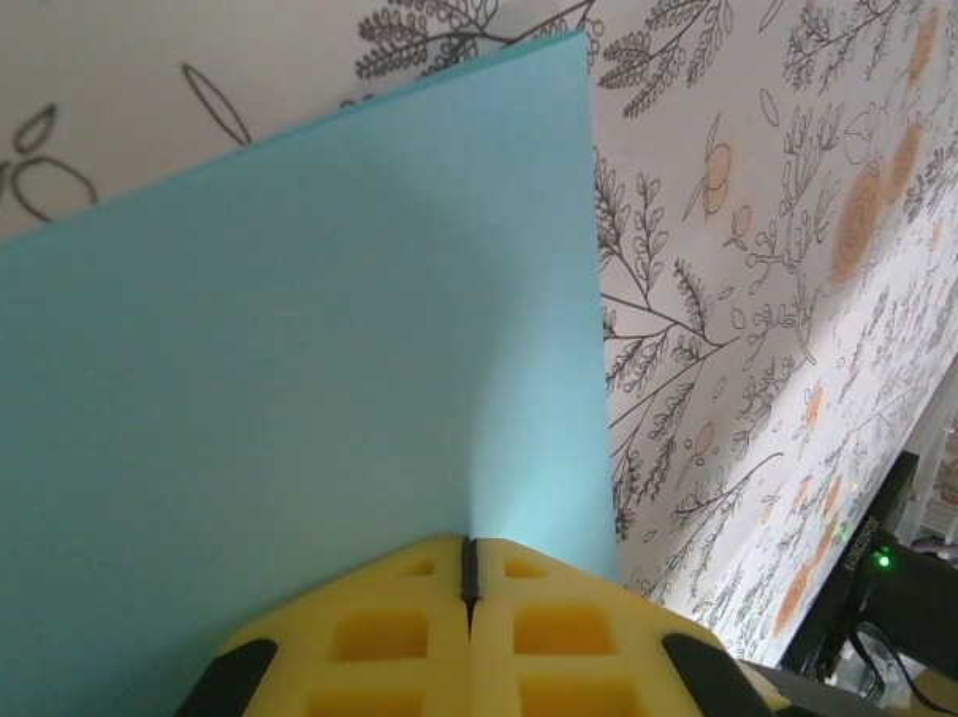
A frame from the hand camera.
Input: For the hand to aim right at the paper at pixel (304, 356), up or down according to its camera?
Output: It's up.
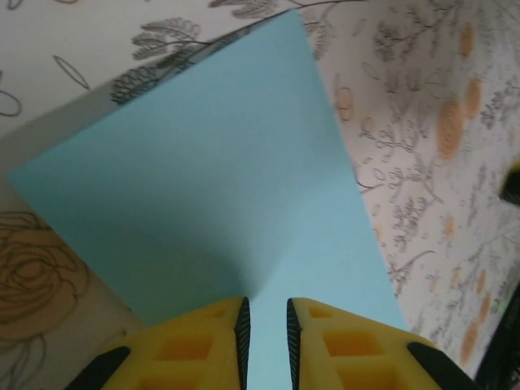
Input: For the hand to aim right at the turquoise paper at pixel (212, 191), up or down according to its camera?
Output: It's up.
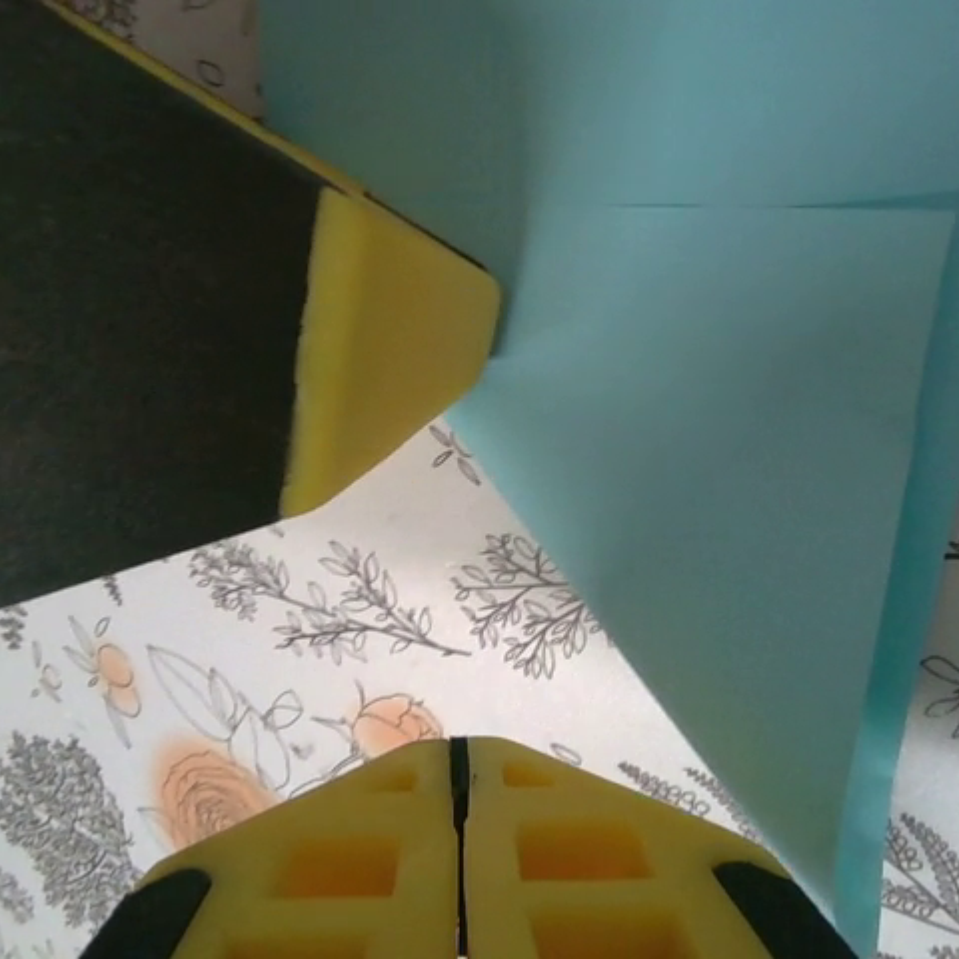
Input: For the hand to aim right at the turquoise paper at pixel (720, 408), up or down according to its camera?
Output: It's up.
